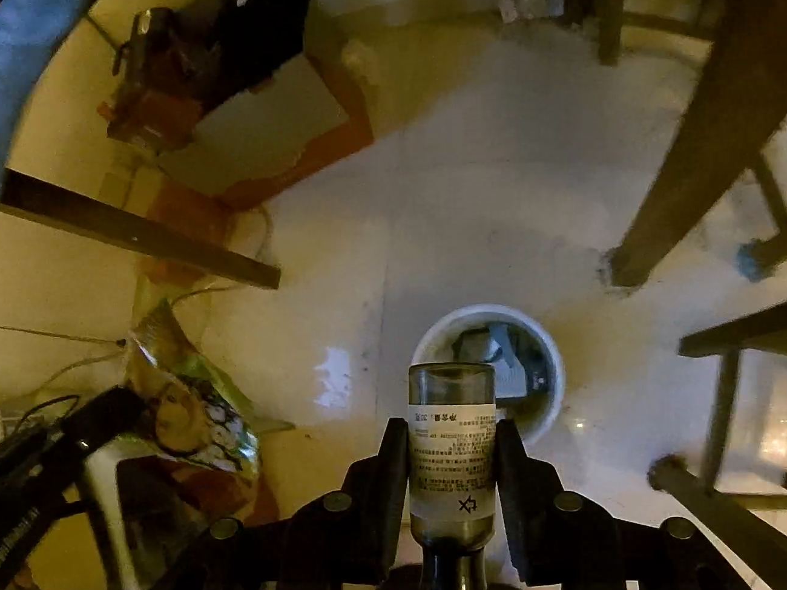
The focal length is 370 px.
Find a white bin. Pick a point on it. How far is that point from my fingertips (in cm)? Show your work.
Where the fingertips would meet: pixel (449, 442), depth: about 12.9 cm
White bin: pixel (551, 363), depth: about 40.2 cm
Ahead = object depth - fingertip depth = 40.2 - 12.9 = 27.3 cm
Right of the fingertips: about 11.6 cm
Down from the fingertips: about -1.0 cm
Total distance = sqrt(ahead^2 + right^2 + down^2) = sqrt(27.3^2 + 11.6^2 + (-1.0)^2) = 29.7 cm
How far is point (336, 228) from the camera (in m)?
0.645
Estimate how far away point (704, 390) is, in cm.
48.1
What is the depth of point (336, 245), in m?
0.642
